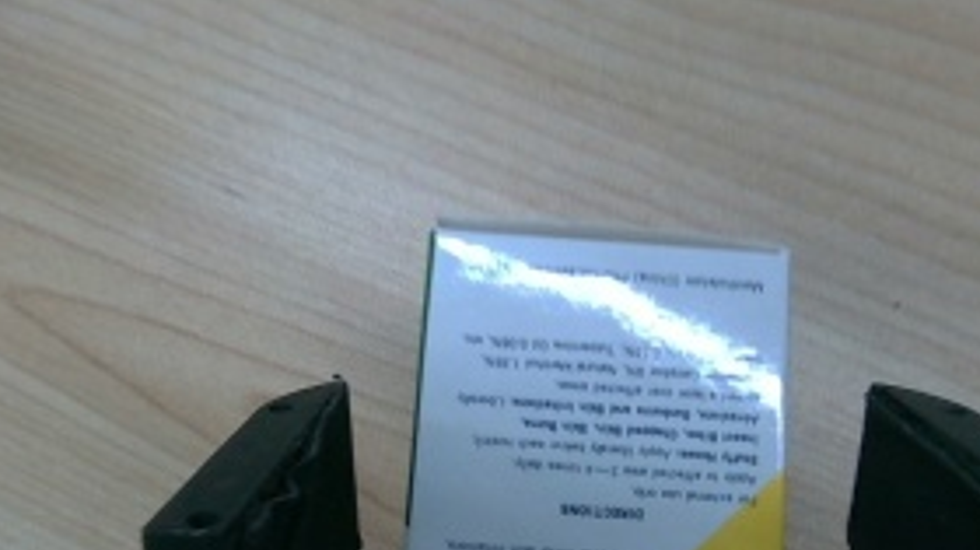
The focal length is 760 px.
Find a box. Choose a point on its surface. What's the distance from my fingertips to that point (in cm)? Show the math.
Where the fingertips would meet: pixel (598, 425), depth ≈ 11.2 cm
Box: pixel (596, 548), depth ≈ 8.9 cm
Forward = object depth - fingertip depth = 8.9 - 11.2 = -2.3 cm
Right of the fingertips ≈ -0.2 cm
Down from the fingertips ≈ 1.3 cm
Total distance = √(forward² + right² + down²) = √((-2.3)² + (-0.2)² + 1.3²) = 2.6 cm
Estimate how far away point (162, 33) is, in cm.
14.5
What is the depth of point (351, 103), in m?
0.144
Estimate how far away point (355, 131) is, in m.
0.143
